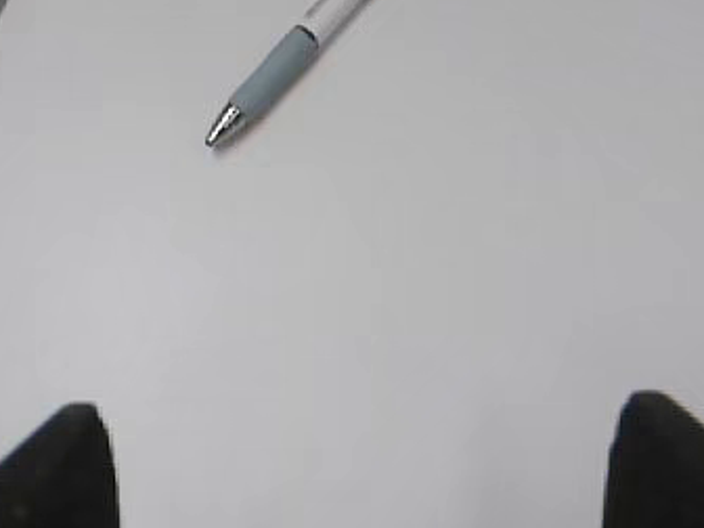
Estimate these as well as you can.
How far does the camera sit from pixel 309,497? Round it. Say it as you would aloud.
Thirty-two centimetres

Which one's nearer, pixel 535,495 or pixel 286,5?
Pixel 535,495

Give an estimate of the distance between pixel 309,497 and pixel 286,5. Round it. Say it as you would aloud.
Eighteen centimetres

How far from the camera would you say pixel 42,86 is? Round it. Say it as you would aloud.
Thirty-seven centimetres

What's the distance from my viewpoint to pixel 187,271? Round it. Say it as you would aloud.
Thirty-four centimetres

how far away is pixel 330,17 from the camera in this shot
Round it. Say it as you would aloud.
Thirty-seven centimetres

